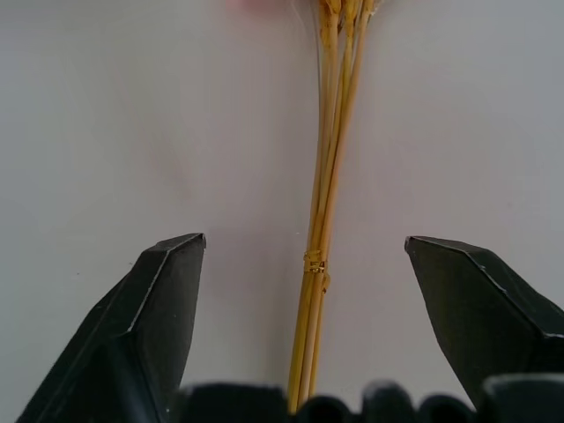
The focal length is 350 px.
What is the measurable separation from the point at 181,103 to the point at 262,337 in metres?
0.085

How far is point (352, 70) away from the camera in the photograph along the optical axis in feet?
0.424

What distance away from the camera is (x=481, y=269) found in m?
0.070

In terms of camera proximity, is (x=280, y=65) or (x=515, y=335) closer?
(x=515, y=335)

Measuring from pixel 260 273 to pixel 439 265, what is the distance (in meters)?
0.055

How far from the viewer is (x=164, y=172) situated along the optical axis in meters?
0.119

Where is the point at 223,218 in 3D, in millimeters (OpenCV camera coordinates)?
(-18, 2, 118)

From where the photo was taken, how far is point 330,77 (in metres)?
0.128

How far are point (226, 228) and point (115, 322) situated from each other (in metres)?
0.060

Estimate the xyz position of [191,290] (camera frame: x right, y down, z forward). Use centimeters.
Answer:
(-2.2, 2.0, 8.8)

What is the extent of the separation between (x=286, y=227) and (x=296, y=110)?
4.3 centimetres

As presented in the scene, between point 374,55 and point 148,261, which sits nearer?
point 148,261

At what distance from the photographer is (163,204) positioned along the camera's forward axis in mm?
117

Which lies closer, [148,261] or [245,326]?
[148,261]

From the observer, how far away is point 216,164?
12.1cm

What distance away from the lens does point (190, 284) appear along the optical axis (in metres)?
0.088

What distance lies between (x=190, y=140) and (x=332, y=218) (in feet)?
0.184

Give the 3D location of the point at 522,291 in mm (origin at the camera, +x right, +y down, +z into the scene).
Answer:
(46, 15, 65)

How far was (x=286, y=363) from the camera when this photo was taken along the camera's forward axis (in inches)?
4.45

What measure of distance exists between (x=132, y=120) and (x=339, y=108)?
73 mm

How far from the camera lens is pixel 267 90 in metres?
0.127
